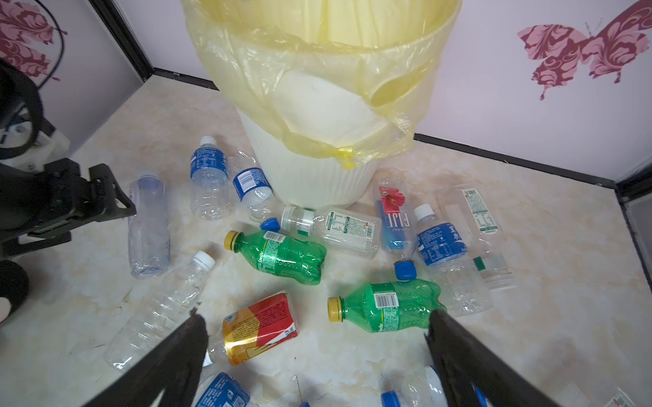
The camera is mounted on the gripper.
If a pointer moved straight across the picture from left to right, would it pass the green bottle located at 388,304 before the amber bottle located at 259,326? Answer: No
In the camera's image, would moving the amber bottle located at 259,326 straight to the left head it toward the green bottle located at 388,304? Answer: No
